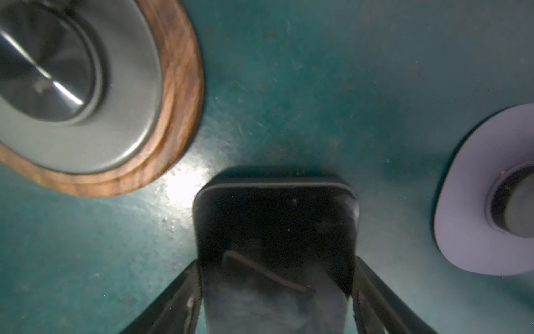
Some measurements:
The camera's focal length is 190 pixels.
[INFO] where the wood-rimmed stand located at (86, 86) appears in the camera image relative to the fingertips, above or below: above
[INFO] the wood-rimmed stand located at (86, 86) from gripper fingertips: 10.3cm
